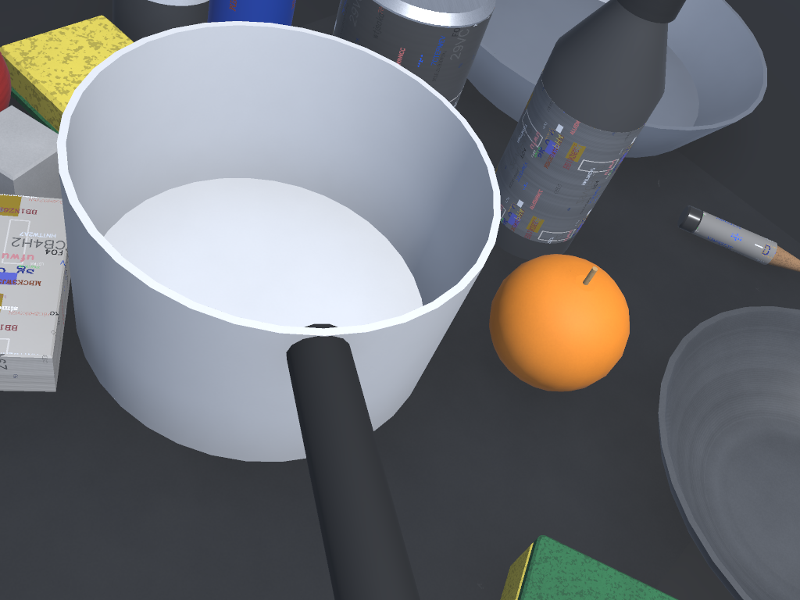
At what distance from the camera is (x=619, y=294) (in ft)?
1.257

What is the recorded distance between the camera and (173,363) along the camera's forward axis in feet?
0.977

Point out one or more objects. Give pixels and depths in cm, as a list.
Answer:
- block (27,156): 36.9 cm

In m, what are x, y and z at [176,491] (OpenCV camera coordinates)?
(-0.088, 0.075, 0.330)

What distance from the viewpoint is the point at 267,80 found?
1.291 feet

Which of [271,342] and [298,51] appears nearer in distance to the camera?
[271,342]

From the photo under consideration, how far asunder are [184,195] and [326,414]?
20.7cm

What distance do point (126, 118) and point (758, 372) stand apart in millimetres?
330

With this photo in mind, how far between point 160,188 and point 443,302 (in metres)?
0.186

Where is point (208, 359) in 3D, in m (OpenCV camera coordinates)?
(-0.066, 0.021, 0.289)

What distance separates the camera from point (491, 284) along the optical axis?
1.452 feet

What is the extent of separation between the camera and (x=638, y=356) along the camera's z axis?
17.26 inches

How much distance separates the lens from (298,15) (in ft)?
1.798

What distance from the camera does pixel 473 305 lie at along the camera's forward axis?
43.0cm

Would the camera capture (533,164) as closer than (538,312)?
No

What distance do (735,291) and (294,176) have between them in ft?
0.865

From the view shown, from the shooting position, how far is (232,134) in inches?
16.27

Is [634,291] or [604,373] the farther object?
[634,291]
